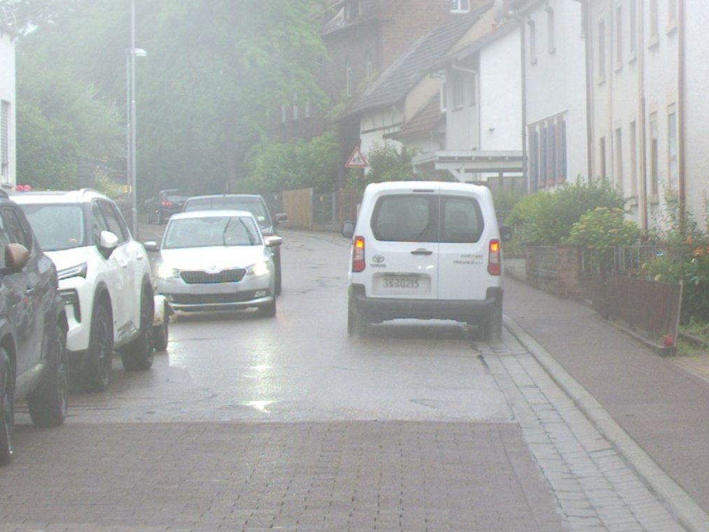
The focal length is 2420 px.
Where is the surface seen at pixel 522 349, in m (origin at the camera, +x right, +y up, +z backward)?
(1.82, -0.91, -26.39)

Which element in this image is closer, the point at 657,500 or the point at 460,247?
the point at 657,500

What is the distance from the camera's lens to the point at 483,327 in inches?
1090

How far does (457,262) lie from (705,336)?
2.85m

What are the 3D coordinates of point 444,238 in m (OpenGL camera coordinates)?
(1.00, 0.30, -26.91)

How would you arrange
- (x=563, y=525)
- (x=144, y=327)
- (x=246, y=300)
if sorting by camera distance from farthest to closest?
(x=246, y=300)
(x=144, y=327)
(x=563, y=525)

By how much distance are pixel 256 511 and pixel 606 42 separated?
1889 inches

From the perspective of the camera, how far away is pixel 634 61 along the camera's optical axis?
48.7 metres

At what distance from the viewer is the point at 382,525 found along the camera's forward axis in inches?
472

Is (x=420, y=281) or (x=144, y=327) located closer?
(x=144, y=327)

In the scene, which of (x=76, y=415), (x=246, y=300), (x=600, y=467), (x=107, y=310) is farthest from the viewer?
(x=246, y=300)

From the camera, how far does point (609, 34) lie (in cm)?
5282

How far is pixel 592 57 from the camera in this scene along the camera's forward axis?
59.6 m

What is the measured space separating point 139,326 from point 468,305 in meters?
6.78

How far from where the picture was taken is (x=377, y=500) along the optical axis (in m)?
12.8

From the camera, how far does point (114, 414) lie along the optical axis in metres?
18.2

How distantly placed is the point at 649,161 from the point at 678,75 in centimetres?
512

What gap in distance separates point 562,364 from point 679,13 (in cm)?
1797

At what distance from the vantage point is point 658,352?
24.6m

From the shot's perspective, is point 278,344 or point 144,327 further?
point 278,344

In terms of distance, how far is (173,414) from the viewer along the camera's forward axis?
1815 centimetres

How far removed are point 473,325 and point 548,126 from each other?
131 feet

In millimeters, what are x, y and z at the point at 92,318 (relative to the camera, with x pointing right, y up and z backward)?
(-2075, -411, -19215)
